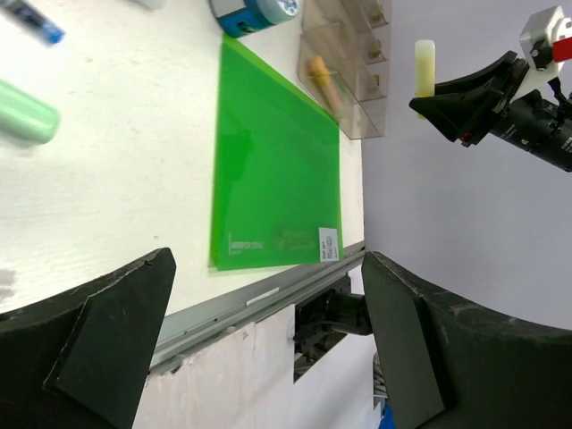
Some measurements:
[request] Rotate this image 180 degrees: would the blue pen at column 29, row 15 then appear lower than the pale green marker at column 30, row 120?
[reply] yes
[request] One statement says the pale green marker at column 30, row 120 is right of the image centre; another says it is left. Which should be rejected, the second or the first?
[reply] the first
